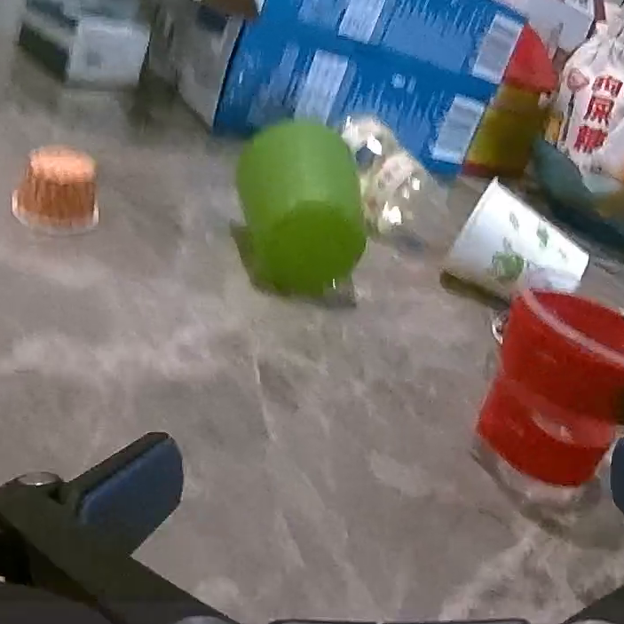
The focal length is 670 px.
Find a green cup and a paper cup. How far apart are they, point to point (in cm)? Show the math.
Green cup: at (299, 192), depth ≈ 32.1 cm
Paper cup: at (507, 248), depth ≈ 40.4 cm
Offset in the image plane ≈ 11.8 cm
Depth offset = 40.4 - 32.1 = 8.3 cm
Distance = √(offset in the image plane² + depth offset²) = √(11.8² + 8.3²) = 14.4 cm
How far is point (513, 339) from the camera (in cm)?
24.5
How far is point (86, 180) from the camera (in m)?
0.31
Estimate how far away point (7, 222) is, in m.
0.29
